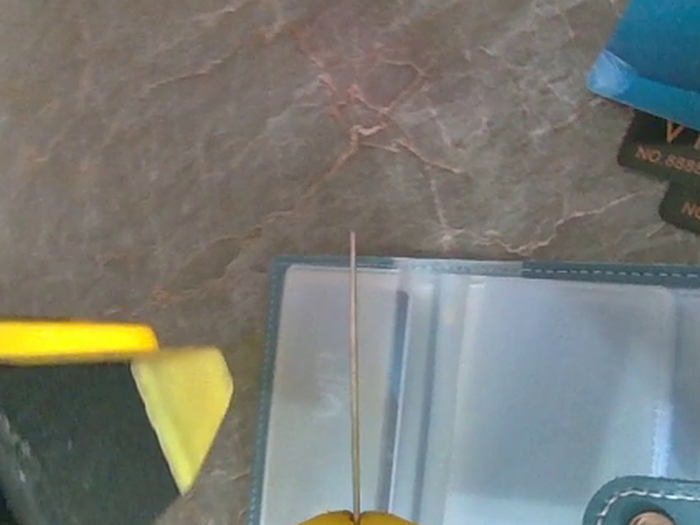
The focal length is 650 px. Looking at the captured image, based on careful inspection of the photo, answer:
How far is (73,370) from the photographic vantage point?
0.14 metres

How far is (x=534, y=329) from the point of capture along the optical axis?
159mm

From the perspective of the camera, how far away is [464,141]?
191mm

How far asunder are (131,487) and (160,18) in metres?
0.24

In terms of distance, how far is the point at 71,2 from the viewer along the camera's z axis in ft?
1.25

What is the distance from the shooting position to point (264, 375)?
0.23 m

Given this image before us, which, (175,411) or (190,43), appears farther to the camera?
(190,43)

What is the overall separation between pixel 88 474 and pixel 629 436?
0.400ft

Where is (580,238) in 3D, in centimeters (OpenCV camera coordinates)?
(5.9, -0.6, 16.4)

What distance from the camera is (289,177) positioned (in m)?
0.24

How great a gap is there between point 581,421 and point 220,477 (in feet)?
0.49

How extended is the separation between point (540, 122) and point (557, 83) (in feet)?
0.04

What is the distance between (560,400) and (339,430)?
73mm

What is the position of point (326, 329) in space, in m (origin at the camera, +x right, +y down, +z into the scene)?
(-0.008, 0.022, 0.206)

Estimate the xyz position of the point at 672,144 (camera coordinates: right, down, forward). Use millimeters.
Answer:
(75, -27, 150)

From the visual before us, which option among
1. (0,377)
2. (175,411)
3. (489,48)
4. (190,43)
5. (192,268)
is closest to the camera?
(0,377)

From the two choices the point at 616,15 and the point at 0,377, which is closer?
the point at 0,377

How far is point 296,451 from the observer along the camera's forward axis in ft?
0.69

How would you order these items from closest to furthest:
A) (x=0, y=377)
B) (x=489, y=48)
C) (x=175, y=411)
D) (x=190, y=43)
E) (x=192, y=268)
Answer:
(x=0, y=377) → (x=175, y=411) → (x=489, y=48) → (x=192, y=268) → (x=190, y=43)

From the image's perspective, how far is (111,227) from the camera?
0.32 meters

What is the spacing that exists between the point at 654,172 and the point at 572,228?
24mm

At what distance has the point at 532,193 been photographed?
0.17m

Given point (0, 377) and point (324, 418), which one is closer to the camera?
point (0, 377)
